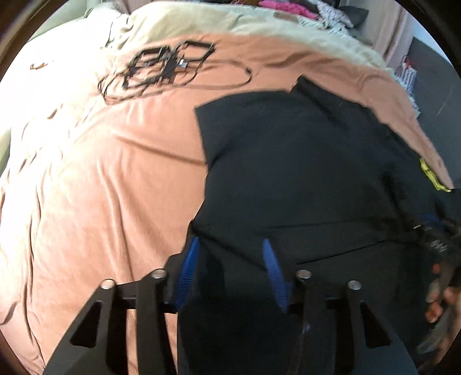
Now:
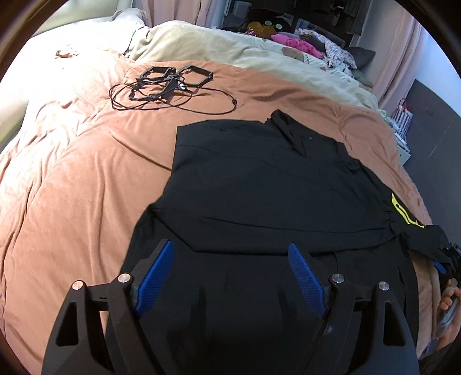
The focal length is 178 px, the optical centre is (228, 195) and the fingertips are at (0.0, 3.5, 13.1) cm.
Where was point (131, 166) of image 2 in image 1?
[148, 167]
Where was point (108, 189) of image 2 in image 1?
[125, 206]
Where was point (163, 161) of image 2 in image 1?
[188, 152]
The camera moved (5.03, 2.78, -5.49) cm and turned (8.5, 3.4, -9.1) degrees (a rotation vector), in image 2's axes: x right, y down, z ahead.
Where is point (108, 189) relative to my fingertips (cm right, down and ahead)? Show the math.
In image 1: (125, 206)
Lens distortion: large, but it has little effect on this depth
Without the rotation = (125, 206) rotated by (-8.5, -3.4, 9.1) degrees = (106, 215)
Parallax in y = 215 - 189 = 26 px
Pixels from centre = 215 - 195 = 20 px
Depth = (focal length * move down - pixels from centre * move ahead) / parallax = (178 * 2.78 - 20 * (-5.49)) / 26 = (494.84 - (-109.8)) / 26 = 604.64 / 26 = 23.3 cm
Right of the camera ~ -18.9 cm
Down from the camera ~ -0.9 cm
Offset = (right, down, depth) - fingertips = (-18.9, -0.9, 23.3) - (0.0, 3.5, 13.1) = (-18.9, -4.4, 10.2) cm
Between the fingers? no
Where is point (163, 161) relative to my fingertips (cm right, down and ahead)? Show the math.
In image 1: (188, 152)
Lens distortion: too large to triangulate
Depth by eye ~ 27.6 cm
Right of the camera ~ -10.8 cm
Down from the camera ~ -5.7 cm
Offset = (right, down, depth) - fingertips = (-10.8, -5.7, 27.6) - (0.0, 3.5, 13.1) = (-10.8, -9.2, 14.5) cm
Between the fingers? no
